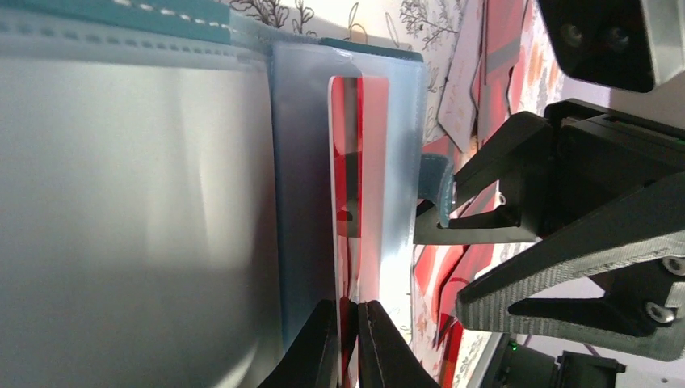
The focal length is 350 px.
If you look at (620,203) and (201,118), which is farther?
(620,203)

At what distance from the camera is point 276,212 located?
92mm

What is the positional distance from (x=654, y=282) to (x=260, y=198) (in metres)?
0.13

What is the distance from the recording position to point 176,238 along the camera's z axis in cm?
7.0

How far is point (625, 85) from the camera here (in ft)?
0.40

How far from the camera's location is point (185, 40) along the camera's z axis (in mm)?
63

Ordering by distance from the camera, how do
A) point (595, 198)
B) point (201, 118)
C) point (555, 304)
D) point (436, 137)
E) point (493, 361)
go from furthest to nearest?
1. point (493, 361)
2. point (436, 137)
3. point (595, 198)
4. point (555, 304)
5. point (201, 118)

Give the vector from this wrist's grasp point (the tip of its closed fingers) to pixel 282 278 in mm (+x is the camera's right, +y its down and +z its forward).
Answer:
(-19, -10, 3)

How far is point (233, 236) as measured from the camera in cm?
8.1

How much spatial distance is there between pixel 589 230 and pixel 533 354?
0.46 metres

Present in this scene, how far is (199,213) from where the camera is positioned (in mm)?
73

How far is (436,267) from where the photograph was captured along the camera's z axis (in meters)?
0.20

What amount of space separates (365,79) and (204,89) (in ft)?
0.12

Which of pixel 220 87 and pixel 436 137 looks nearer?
pixel 220 87

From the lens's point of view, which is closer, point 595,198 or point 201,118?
point 201,118

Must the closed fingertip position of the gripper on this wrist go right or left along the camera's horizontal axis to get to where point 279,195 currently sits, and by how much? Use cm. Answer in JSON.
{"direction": "left", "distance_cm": 1.9}

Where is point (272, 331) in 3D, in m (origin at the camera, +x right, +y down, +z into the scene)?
(-0.021, 0.040, 0.100)

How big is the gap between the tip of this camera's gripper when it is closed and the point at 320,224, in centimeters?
2.7

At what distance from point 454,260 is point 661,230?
135 millimetres

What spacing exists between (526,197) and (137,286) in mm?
163

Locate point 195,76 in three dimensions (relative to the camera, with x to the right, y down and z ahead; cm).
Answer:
(-2.8, -2.2, 6.6)

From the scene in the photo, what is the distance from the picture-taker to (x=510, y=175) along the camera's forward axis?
169 mm

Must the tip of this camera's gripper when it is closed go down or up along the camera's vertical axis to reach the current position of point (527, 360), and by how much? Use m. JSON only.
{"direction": "down", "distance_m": 0.191}

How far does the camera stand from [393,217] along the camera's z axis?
12.4 centimetres

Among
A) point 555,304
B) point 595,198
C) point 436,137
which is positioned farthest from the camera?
point 436,137

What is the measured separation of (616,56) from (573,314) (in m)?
0.09

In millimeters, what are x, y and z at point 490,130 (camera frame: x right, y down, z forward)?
(102, -43, 242)
